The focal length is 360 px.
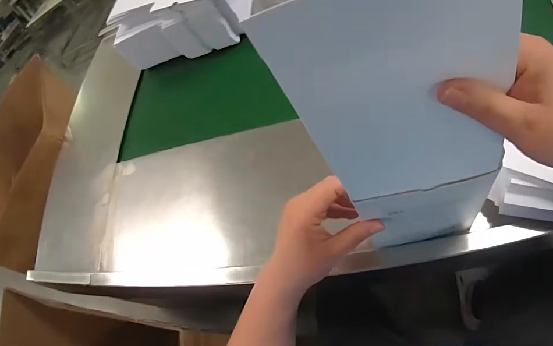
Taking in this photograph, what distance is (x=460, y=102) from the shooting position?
0.155m

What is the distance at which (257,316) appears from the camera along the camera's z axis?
32.2cm

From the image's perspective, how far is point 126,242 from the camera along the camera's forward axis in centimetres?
57.3

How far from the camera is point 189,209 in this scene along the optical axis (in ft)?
1.825

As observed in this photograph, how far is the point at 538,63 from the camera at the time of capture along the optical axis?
0.141 meters

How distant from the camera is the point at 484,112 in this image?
15.4cm

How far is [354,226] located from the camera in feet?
1.007
